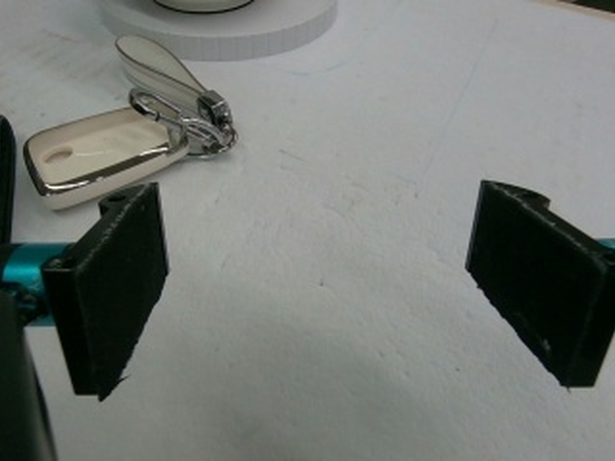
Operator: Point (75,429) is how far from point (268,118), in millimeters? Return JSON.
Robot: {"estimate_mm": 160}
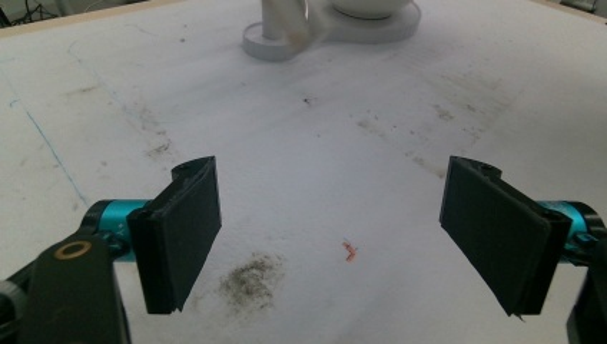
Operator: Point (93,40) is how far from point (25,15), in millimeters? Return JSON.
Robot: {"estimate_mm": 1819}
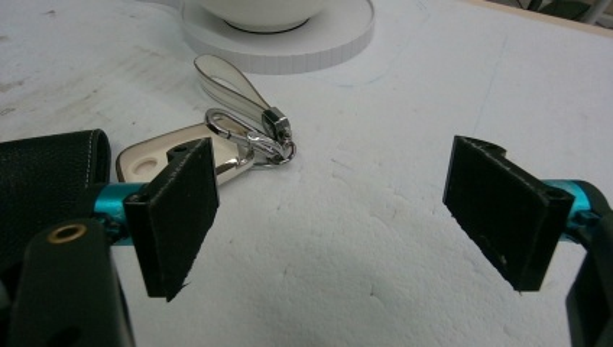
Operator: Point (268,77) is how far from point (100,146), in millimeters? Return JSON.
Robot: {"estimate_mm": 118}
